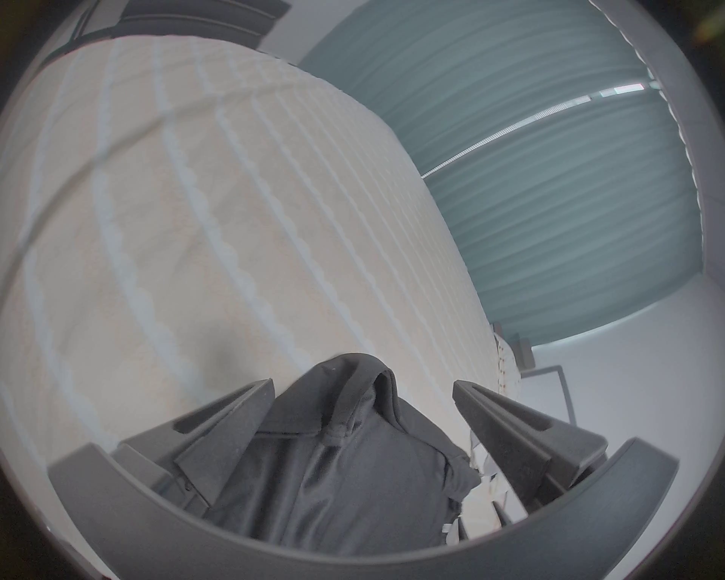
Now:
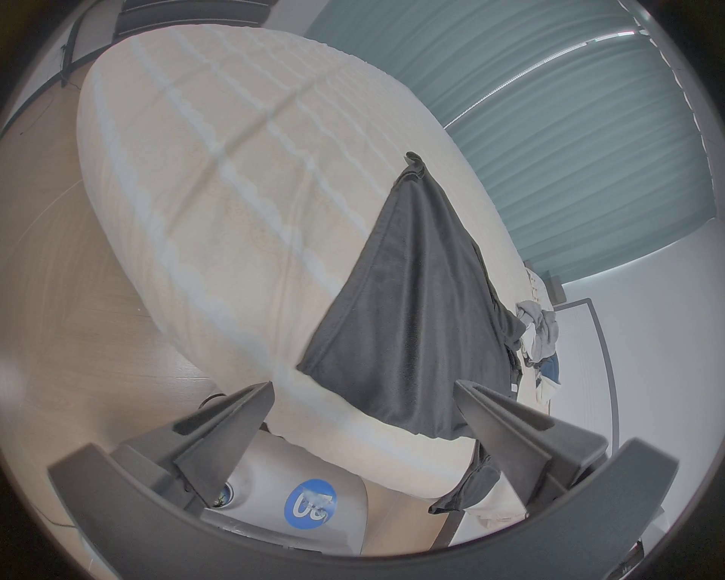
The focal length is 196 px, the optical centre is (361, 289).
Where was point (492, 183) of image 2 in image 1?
[467, 240]
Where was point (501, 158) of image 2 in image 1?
[481, 214]
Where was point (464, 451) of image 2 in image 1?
out of view
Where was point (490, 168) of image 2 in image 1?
[467, 225]
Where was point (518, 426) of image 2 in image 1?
on the gripper
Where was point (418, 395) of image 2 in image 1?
out of view
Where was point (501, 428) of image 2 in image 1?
on the gripper
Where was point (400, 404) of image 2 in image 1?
out of view
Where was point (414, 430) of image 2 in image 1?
out of view
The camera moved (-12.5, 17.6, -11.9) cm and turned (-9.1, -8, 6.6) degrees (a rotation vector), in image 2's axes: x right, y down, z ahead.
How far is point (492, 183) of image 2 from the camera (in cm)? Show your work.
Same point in image 1: (467, 240)
Lens distortion: too large to triangulate
Depth by eye: about 121.8 cm
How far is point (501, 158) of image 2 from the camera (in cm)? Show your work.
Same point in image 1: (481, 214)
Lens distortion: too large to triangulate
Depth by eye: about 106.6 cm
